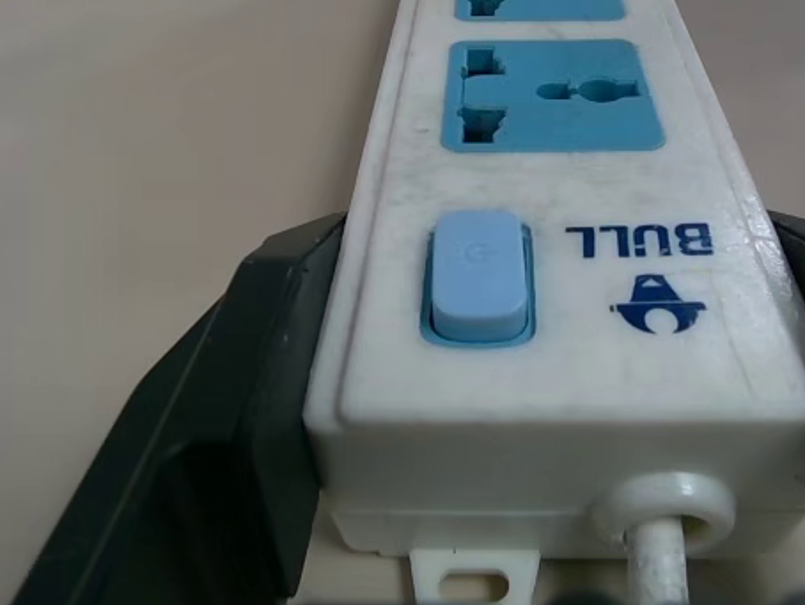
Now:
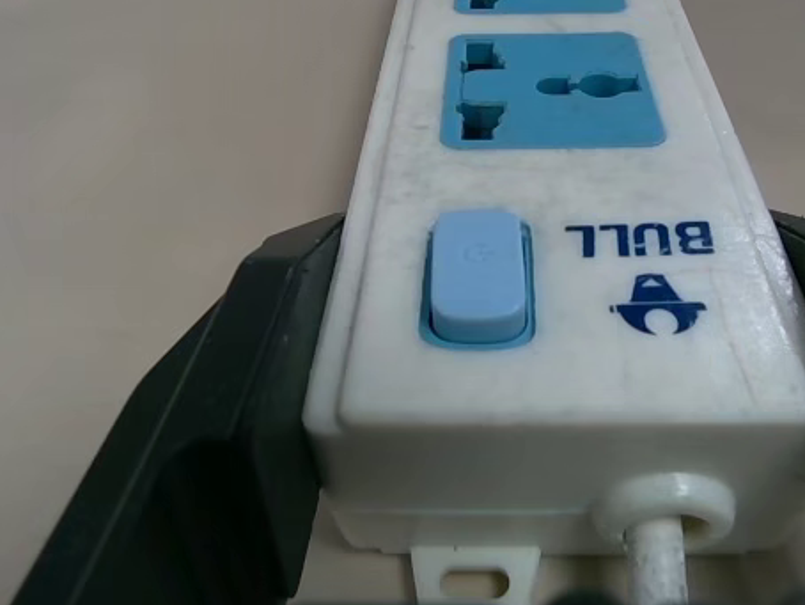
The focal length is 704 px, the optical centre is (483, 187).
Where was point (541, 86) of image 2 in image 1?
[541, 91]
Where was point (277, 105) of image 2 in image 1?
[239, 111]
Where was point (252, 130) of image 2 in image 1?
[216, 136]
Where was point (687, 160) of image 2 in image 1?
[691, 162]
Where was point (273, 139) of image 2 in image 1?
[240, 145]
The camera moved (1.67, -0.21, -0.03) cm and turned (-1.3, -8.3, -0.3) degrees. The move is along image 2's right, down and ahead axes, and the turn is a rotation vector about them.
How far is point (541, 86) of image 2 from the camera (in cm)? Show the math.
In image 1: (541, 91)
Lens distortion: small
With the camera's turn undone = (541, 91) rotated by (1.3, 8.3, 0.3) degrees = (647, 73)
Parallax in x = 647 − 541 = 106 px
Pixels from centre = 647 − 483 = 164 px
Depth = (focal length × move right − pixels from centre × move ahead) / parallax = (704 × 1.67 − 164 × (-0.03)) / 106 = (1175.68 − (-4.92)) / 106 = 1180.6 / 106 = 11.1 cm
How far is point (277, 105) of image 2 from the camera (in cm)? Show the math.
In image 1: (239, 111)
Lens distortion: small
With the camera's turn undone = (239, 111) rotated by (1.3, 8.3, 0.3) degrees = (348, 97)
Parallax in x = 348 − 277 = 71 px
Pixels from centre = 348 − 483 = -135 px
Depth = (focal length × move right − pixels from centre × move ahead) / parallax = (704 × 1.67 − (-135) × (-0.03)) / 71 = (1175.68 − 4.05) / 71 = 1171.63 / 71 = 16.5 cm
